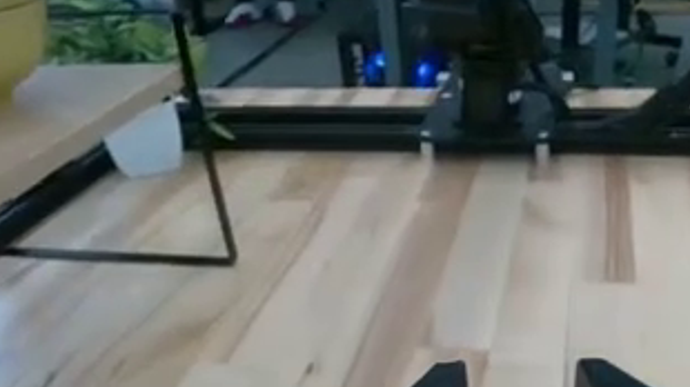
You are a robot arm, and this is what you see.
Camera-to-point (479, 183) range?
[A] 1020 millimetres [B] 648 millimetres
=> [B] 648 millimetres
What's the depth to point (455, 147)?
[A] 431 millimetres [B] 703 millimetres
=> [B] 703 millimetres
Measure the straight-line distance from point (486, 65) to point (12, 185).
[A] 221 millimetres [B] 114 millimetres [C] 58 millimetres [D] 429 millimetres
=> [D] 429 millimetres
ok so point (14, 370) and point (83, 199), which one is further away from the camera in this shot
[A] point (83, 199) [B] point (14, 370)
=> [A] point (83, 199)
